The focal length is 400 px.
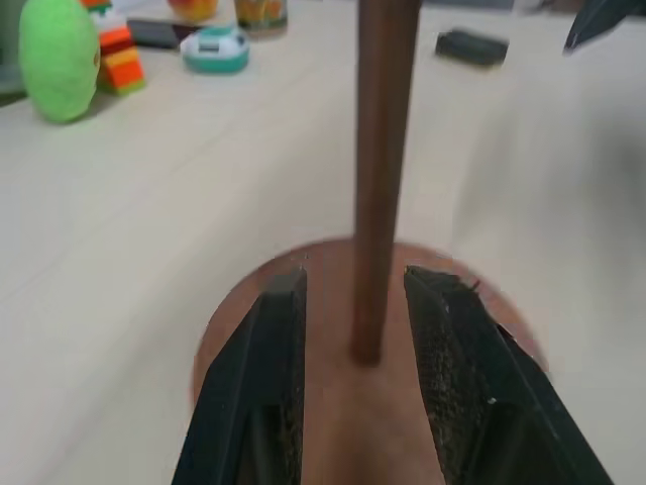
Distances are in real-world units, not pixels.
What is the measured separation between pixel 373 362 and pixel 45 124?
1.138 feet

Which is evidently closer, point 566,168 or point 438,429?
point 438,429

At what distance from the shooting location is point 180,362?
17.1cm

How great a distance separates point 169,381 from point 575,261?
0.204 meters

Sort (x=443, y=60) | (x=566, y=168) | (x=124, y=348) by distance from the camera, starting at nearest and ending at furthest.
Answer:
(x=124, y=348) < (x=566, y=168) < (x=443, y=60)

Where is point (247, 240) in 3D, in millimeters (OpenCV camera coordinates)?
(-42, -2, 225)

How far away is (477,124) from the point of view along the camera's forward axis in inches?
12.31

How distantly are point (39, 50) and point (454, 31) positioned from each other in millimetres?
382

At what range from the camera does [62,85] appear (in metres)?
0.302

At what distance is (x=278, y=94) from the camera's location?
0.368 m

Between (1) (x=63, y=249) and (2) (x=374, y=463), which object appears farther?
(1) (x=63, y=249)

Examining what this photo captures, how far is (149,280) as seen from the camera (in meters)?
0.208

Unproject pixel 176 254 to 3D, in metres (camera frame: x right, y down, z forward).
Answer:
(-0.081, 0.005, 0.220)

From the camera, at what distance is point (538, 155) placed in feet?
0.909

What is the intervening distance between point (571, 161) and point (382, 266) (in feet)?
0.745

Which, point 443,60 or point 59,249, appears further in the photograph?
point 443,60

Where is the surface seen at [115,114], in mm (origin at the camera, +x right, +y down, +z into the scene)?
(-182, -114, 346)

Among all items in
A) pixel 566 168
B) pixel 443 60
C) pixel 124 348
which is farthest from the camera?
pixel 443 60

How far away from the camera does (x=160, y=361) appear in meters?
0.173

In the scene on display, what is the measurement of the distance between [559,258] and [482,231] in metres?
0.040

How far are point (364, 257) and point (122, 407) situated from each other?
0.122 meters

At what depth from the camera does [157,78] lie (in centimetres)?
40.4

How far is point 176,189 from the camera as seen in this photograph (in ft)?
0.871
